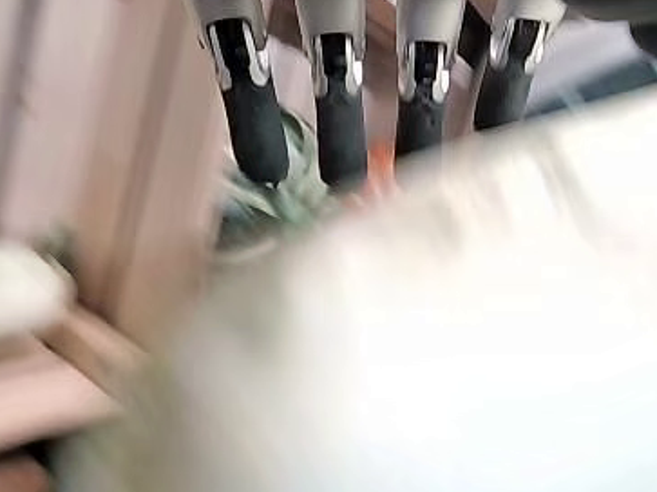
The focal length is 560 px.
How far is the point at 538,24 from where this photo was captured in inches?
5.25

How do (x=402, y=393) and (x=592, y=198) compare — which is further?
(x=592, y=198)

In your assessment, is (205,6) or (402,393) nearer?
(402,393)

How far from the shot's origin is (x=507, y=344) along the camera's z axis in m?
0.097

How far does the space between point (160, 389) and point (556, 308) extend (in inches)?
2.86

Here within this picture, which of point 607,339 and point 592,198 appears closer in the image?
point 607,339

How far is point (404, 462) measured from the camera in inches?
3.12

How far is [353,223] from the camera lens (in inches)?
3.77

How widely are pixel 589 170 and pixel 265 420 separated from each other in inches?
3.31

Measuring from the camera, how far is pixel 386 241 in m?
0.096

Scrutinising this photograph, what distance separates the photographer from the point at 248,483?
0.299 ft

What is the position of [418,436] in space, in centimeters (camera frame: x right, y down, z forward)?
(1.3, 2.7, 8.1)

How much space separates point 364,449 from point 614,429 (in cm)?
3.6

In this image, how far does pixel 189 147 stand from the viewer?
44.9cm

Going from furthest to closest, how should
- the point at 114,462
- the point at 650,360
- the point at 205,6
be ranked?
the point at 205,6
the point at 114,462
the point at 650,360

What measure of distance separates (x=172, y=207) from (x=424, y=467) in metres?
0.415

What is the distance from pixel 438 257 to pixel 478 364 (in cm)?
2.0

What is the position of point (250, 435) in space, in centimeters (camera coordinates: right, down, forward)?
(-1.2, 2.9, 9.1)

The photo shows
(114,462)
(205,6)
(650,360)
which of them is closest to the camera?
(650,360)

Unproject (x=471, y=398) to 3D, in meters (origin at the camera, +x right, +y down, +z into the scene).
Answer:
(0.022, 0.023, 0.086)

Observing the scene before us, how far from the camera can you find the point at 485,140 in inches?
5.56

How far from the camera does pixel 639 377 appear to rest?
0.082m
